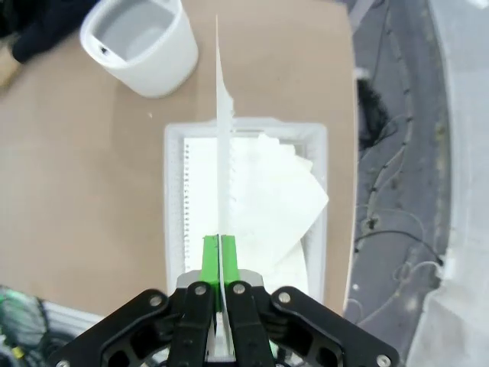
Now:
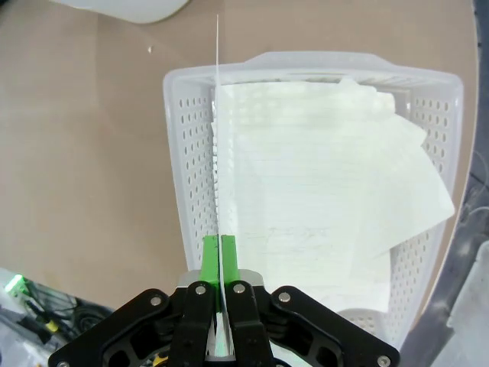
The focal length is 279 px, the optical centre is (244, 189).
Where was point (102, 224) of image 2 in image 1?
[97, 233]
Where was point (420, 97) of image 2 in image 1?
[308, 145]
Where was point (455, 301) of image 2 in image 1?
[409, 353]
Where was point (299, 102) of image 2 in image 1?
[236, 149]
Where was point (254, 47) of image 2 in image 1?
[212, 118]
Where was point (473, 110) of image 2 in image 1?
[353, 151]
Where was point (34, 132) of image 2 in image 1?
[53, 159]
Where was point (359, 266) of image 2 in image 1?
[281, 259]
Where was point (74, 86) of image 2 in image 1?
[93, 131]
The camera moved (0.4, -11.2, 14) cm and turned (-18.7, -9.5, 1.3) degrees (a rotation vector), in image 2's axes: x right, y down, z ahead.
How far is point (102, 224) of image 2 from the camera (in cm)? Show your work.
Match in image 1: (97, 233)
Lens distortion: too large to triangulate
Estimated depth: about 32.4 cm
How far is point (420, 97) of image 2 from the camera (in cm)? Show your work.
Match in image 1: (308, 145)
Lens distortion: too large to triangulate
Estimated depth: about 19.0 cm
